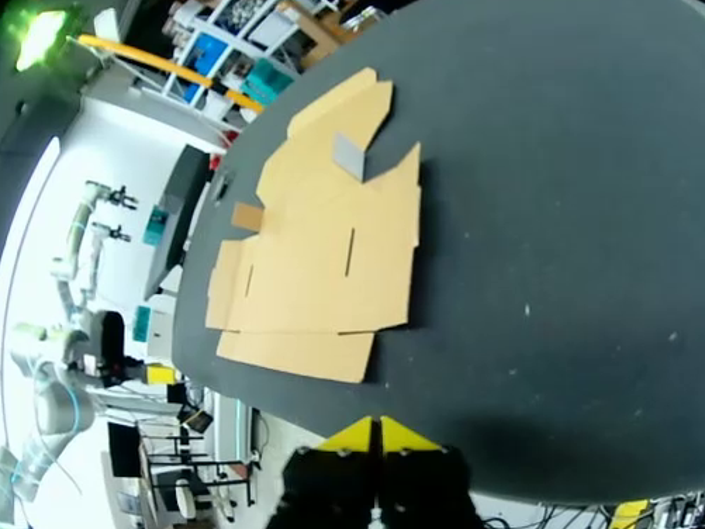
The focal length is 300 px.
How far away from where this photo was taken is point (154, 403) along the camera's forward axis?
4.561ft

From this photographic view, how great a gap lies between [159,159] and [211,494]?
3.514 metres

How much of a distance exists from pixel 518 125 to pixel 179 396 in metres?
2.164

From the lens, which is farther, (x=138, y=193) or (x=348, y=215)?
(x=138, y=193)

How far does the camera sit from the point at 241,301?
1.247 feet

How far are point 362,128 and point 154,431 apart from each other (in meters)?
2.421

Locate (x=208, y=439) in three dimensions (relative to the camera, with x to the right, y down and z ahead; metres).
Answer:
(-0.902, 1.019, 1.403)

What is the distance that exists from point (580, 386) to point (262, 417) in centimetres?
184.2

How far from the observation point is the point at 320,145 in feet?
1.203

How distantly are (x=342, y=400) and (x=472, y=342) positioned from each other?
111mm

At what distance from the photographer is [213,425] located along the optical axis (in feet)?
4.570

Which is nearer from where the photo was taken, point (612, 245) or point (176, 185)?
point (612, 245)

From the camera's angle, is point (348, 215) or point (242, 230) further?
point (242, 230)

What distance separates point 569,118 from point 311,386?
297 millimetres

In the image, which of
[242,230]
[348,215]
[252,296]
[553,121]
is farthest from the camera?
[242,230]

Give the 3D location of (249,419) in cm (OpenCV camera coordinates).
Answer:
(-62.8, 89.4, 149.3)

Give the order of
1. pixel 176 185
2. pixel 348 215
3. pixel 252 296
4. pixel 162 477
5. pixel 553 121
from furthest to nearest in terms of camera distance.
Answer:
pixel 162 477 → pixel 176 185 → pixel 252 296 → pixel 348 215 → pixel 553 121

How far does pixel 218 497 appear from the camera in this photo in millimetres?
1672

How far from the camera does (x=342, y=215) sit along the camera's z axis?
27.8 centimetres

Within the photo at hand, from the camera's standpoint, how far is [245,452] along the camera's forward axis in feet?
4.631

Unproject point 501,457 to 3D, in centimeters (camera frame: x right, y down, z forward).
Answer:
(7.9, 10.1, 11.7)

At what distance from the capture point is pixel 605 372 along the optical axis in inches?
3.82

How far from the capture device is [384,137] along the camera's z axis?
0.911 feet
